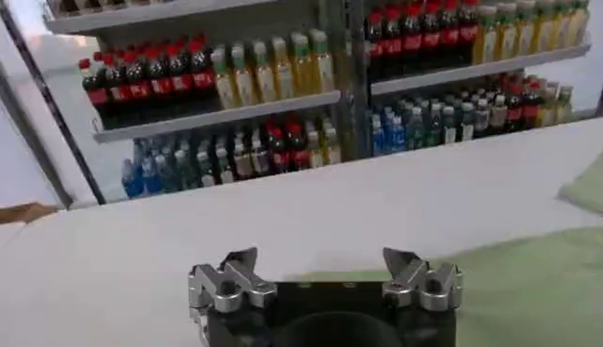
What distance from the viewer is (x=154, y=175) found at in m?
1.161

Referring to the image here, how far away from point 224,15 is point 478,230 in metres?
1.245

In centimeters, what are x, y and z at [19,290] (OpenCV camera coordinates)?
(-29.7, 11.9, 32.5)

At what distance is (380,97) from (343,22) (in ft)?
1.505

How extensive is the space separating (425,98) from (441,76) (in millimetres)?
243

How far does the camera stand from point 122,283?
0.313 metres

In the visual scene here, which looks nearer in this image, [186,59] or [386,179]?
[386,179]

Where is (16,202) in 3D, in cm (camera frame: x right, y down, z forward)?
(-163.9, 14.1, 177.0)

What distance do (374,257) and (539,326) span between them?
13.0 cm

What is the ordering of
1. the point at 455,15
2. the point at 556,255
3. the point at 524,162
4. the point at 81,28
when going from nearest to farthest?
the point at 556,255, the point at 524,162, the point at 81,28, the point at 455,15

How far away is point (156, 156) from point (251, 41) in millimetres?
551

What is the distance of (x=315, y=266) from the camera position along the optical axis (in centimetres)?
29.9

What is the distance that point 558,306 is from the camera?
229 millimetres

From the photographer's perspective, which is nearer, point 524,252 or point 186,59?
point 524,252

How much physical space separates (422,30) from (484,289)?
1.102m

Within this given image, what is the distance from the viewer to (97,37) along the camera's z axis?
1.231m

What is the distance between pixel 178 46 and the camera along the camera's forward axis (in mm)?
1063

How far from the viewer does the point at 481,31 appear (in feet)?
3.701

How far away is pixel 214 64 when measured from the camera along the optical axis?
1.054m

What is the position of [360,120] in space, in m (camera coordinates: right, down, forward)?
(0.209, -0.206, 1.121)

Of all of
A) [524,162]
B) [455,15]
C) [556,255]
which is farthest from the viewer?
[455,15]

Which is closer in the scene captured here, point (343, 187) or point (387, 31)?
point (343, 187)

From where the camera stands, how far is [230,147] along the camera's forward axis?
1.236 m
